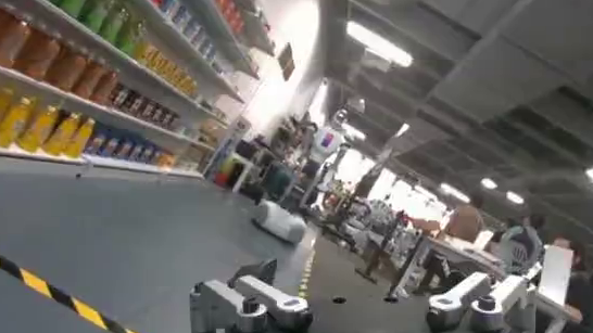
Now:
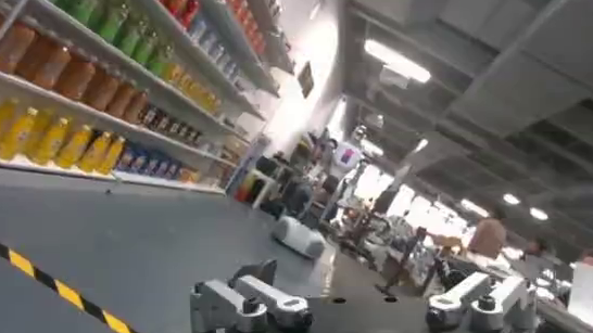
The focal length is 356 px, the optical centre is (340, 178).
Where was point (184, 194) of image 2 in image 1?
[159, 178]
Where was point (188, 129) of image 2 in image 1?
[163, 111]
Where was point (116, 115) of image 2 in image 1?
[84, 96]
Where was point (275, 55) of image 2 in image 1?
[253, 36]
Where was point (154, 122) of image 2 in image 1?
[126, 103]
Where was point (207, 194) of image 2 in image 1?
[185, 178]
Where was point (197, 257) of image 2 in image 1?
[173, 242]
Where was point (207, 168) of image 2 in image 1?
[184, 152]
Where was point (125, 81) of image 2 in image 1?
[93, 60]
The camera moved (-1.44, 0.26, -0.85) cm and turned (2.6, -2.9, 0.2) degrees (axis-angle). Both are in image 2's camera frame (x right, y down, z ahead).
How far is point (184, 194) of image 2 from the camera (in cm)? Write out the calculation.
In image 1: (159, 178)
Lens distortion: small
With the camera's turn undone = (159, 178) rotated by (-2.6, 2.9, -0.2) degrees = (181, 195)
Parallax in x = 181 − 184 = -3 px, too small to triangulate
Estimated depth ≈ 382.7 cm
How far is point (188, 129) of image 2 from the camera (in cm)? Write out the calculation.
In image 1: (163, 111)
Lens distortion: small
With the camera's turn undone = (163, 111) rotated by (-2.6, 2.9, -0.2) degrees = (186, 130)
Parallax in x = 186 − 188 = -2 px, too small to triangulate
Estimated depth ≈ 330.4 cm
